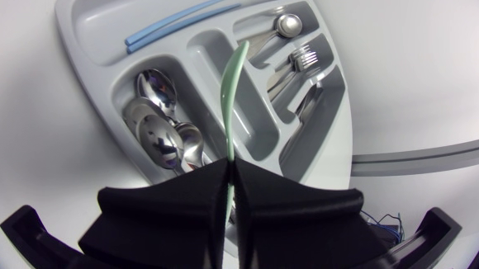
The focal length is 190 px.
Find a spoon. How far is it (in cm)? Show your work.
Location: (155, 88)
Endpoints: (151, 102), (168, 79)
Apparent size = sqrt((168 - 151)**2 + (102 - 79)**2) = 29 px
Real size ~ 2.2 cm
Depth = focal length * real size / apparent size = 190 * 2.2 / 29 = 14.4 cm
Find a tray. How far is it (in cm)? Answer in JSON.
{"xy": [113, 5], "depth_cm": 12.7}
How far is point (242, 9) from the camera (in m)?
0.170
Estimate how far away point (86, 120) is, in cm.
11.4
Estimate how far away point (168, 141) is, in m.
0.129
